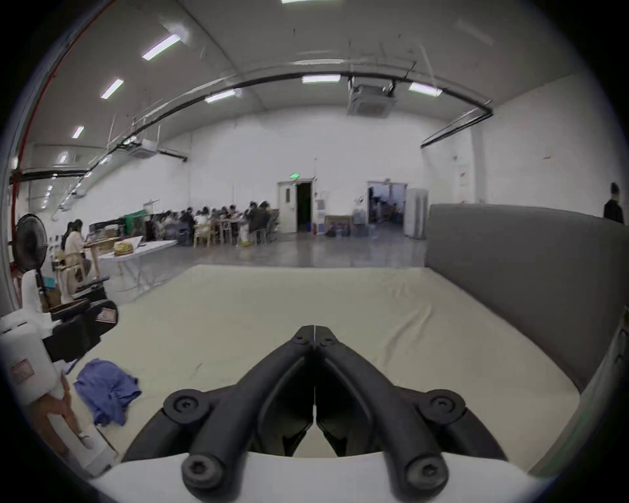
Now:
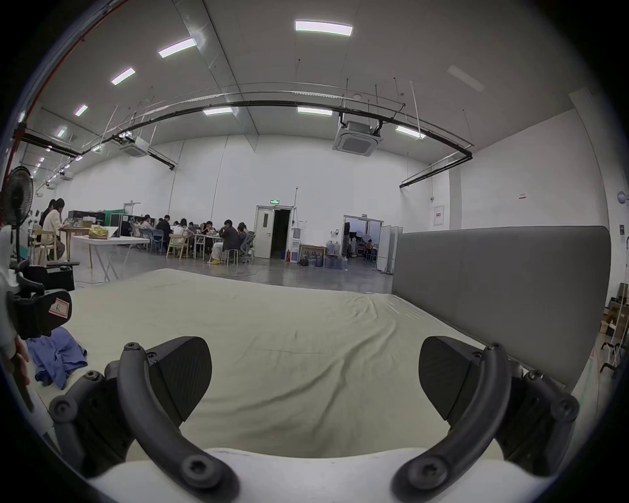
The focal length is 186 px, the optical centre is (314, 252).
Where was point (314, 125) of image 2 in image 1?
[324, 92]
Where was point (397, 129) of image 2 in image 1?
[411, 87]
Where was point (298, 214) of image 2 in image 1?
[320, 184]
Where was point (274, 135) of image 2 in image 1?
[283, 109]
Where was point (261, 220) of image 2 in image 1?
[284, 196]
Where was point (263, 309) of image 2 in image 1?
[301, 298]
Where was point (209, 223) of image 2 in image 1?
[232, 207]
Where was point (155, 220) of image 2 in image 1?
[178, 213]
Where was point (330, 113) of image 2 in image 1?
[338, 79]
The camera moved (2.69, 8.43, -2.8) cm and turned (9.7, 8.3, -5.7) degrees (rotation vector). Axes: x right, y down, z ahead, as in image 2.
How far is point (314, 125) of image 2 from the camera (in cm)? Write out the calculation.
Match in image 1: (324, 92)
Lens distortion: too large to triangulate
Depth by eye ≈ 618.4 cm
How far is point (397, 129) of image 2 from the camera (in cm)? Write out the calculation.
Match in image 1: (411, 87)
Lens distortion: too large to triangulate
Depth by eye ≈ 539.1 cm
